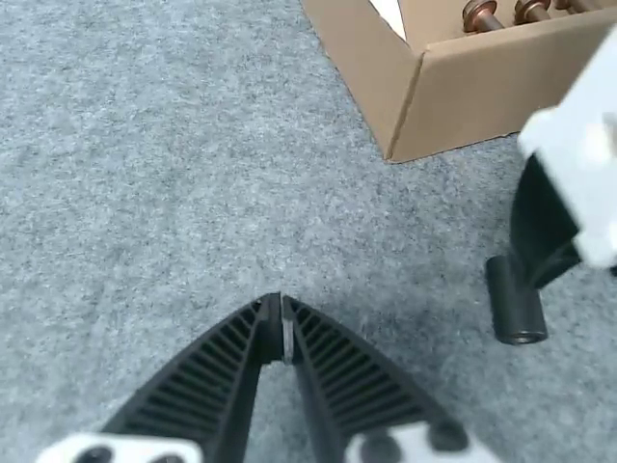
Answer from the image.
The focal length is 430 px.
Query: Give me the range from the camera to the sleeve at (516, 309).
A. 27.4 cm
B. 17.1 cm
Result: B
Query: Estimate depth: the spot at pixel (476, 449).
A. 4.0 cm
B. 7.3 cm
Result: B
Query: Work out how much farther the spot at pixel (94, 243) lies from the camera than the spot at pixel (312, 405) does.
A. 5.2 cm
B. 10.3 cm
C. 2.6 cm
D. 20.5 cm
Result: B
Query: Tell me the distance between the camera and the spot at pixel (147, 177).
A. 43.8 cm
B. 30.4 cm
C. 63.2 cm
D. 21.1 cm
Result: D
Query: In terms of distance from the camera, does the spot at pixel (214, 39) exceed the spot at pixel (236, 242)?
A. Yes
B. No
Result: A
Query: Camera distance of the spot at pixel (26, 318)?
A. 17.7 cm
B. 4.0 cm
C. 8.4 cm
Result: A
